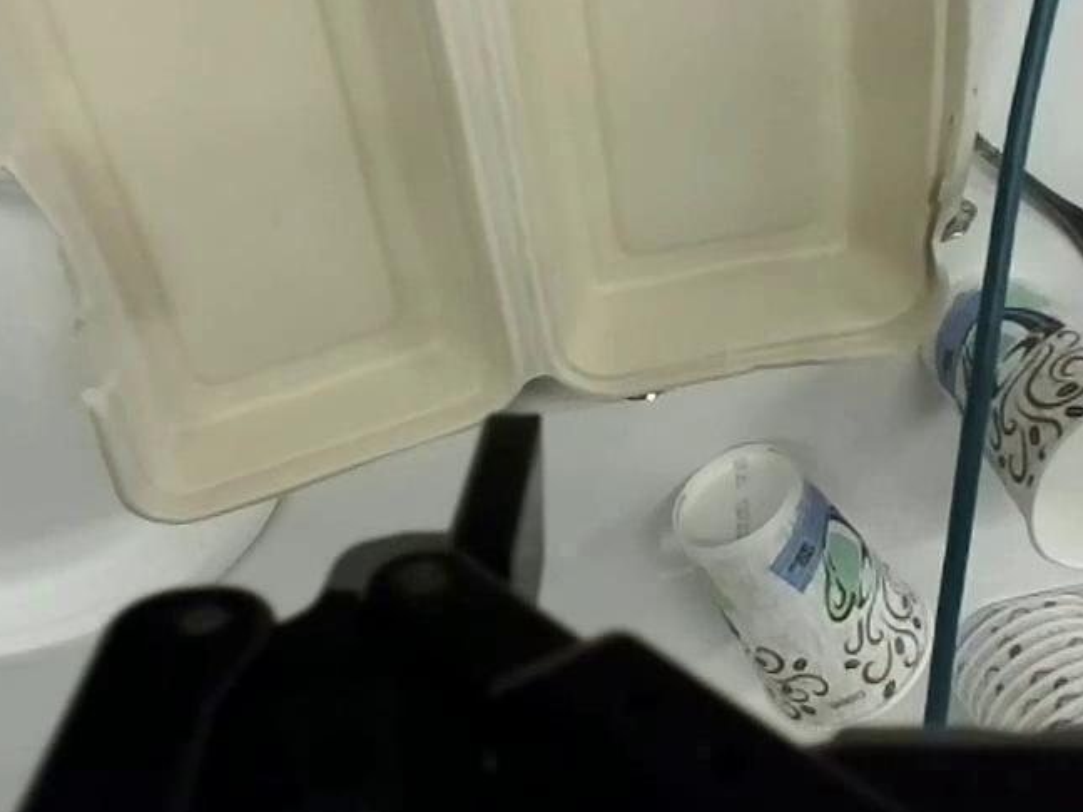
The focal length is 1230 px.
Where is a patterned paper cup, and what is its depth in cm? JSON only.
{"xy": [824, 598], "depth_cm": 52.5}
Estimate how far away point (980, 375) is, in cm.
43.4
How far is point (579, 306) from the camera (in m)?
0.478
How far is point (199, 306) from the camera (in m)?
0.438
